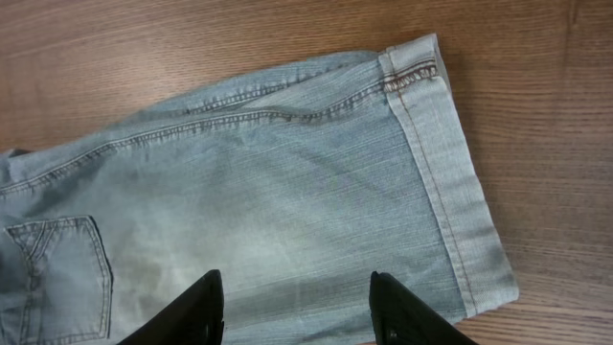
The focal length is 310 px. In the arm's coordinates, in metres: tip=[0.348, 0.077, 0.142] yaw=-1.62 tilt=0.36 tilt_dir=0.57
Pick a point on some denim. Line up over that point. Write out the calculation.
Denim: at (288, 178)
Where the gripper would land: (346, 190)
Error right in the image ≈ -0.047 m
Error up in the image ≈ 0.008 m
Image right, in the arm's axes = (cos(yaw), sin(yaw)) = (cos(-1.62), sin(-1.62)) = (-0.049, -0.999)
Image up, in the arm's axes = (-sin(yaw), cos(yaw)) = (0.999, -0.049)
Move = error right × image right + error up × image up = -0.047 × (-0.049, -0.999) + 0.008 × (0.999, -0.049) = (0.010, 0.047) m
Target = tip + move = (0.348, 0.077) + (0.010, 0.047) = (0.358, 0.124) m
Distance to move = √(0.010² + 0.047²) = 0.048 m
Lined up already (within 0.02 m)? 0.048 ≥ 0.02, so no
